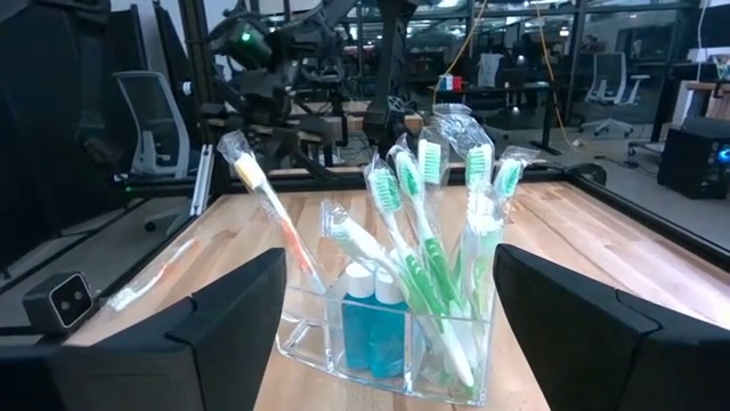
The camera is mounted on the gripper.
checking depth order, pixel (61, 94) or pixel (140, 109) nearer the camera? Tell me briefly. Answer: Pixel (140, 109), I think.
How far does pixel (712, 293) lie from the point of view of this shot (centimetres)? Answer in a sentence. Answer: Pixel (712, 293) sits about 39.3 cm away.
What's the z-distance of pixel (616, 234) from the camera (centimetres)? Tell me briefly. Answer: 53.3 cm.
What distance is there between pixel (140, 109) and pixel (61, 94) (centimetres)? Tell me briefly. Answer: 95.4 cm
